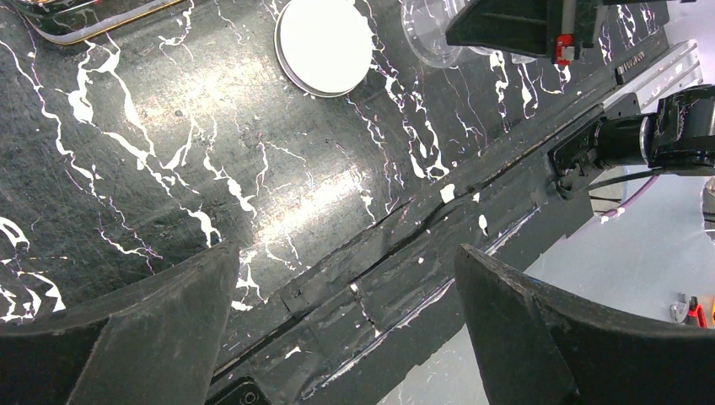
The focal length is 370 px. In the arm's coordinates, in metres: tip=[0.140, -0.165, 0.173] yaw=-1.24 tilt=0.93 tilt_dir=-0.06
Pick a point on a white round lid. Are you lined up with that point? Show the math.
White round lid: pixel (326, 34)
Going straight down, the gripper lands at: (255, 220)
Error right in the image ~ 0.058 m
Error up in the image ~ 0.156 m
Image right, in the arm's axes = (cos(yaw), sin(yaw)) = (cos(-1.24), sin(-1.24)) = (0.325, -0.946)
Image up, in the arm's axes = (-sin(yaw), cos(yaw)) = (0.946, 0.325)
Move = error right * image right + error up * image up = 0.058 * (0.325, -0.946) + 0.156 * (0.946, 0.325) = (0.166, -0.004) m
Goal = tip + move = (0.140, -0.165) + (0.166, -0.004) = (0.306, -0.169) m
Length of the move = sqrt(0.166**2 + (-0.004)**2) = 0.166 m
Lined up (within 0.02 m)? 0.166 >= 0.02, so no
